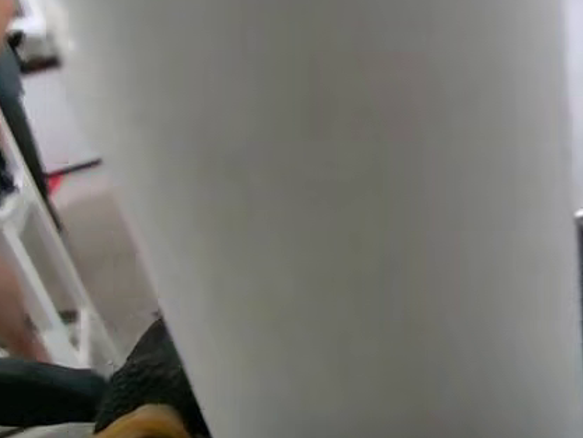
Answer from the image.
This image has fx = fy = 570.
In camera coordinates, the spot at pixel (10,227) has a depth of 1.009m.
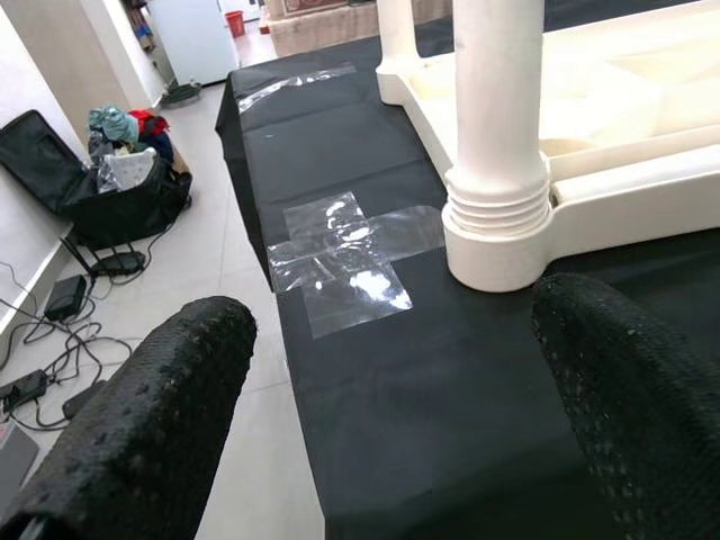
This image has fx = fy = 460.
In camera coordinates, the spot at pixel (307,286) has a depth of 0.269m.
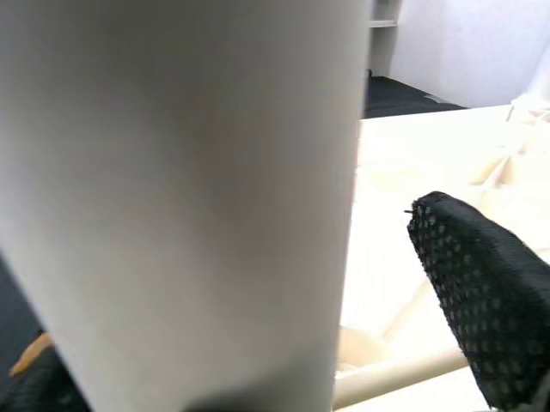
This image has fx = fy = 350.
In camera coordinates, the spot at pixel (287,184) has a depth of 0.079m.
